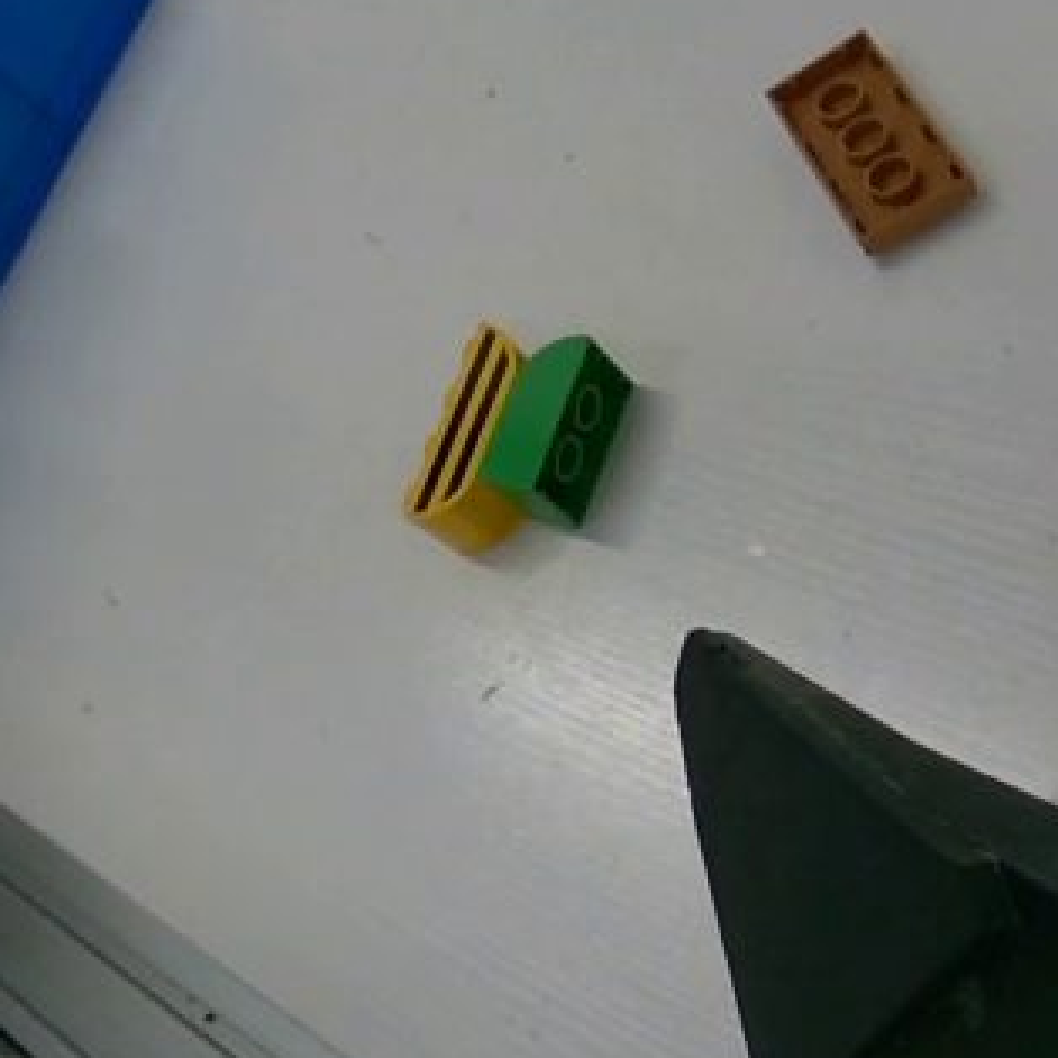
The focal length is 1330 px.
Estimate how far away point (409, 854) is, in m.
0.374
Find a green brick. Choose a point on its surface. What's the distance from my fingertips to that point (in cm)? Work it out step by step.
Where the fingertips would meet: pixel (294, 663), depth ≈ 14.9 cm
Green brick: pixel (567, 402), depth ≈ 36.5 cm
Ahead = object depth - fingertip depth = 36.5 - 14.9 = 21.6 cm
Right of the fingertips ≈ 6.7 cm
Down from the fingertips ≈ -4.4 cm
Distance = √(ahead² + right² + down²) = √(21.6² + 6.7² + (-4.4)²) = 23.0 cm
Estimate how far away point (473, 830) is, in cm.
36.6
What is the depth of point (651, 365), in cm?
38.7
